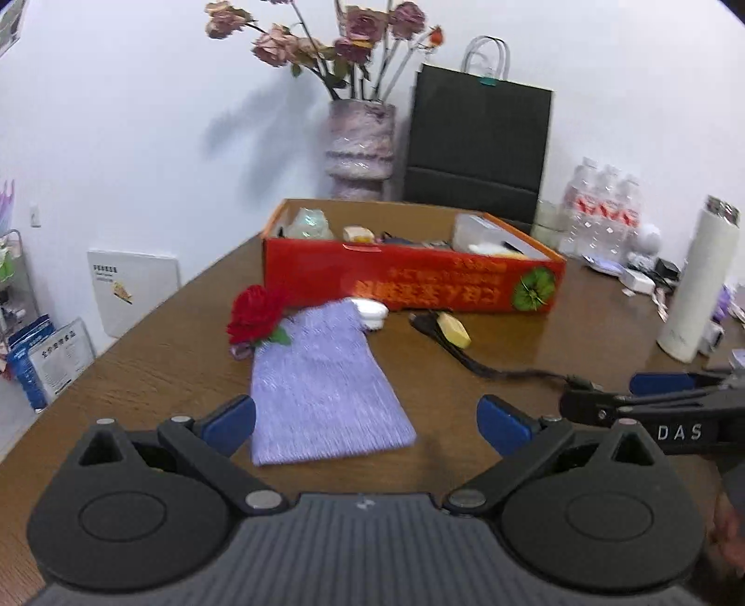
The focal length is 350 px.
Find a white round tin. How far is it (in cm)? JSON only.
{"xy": [370, 313], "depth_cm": 30.7}
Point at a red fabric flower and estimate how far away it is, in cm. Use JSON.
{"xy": [255, 310], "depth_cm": 26.3}
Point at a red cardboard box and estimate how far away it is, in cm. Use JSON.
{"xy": [409, 284], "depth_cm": 33.4}
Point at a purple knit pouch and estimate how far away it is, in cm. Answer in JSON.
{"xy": [321, 377], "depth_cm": 23.8}
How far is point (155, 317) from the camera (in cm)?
29.7
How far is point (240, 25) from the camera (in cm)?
41.5
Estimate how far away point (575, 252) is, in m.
0.664
